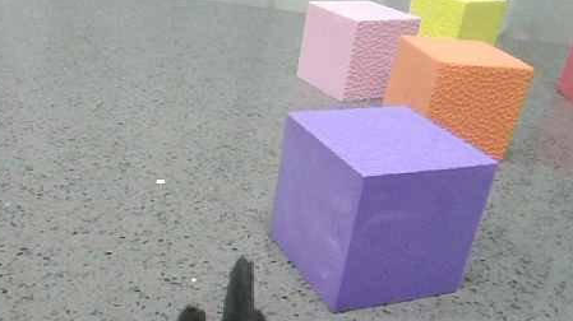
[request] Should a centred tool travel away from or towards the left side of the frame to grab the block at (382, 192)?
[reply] away from
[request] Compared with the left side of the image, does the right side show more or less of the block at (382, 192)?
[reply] more
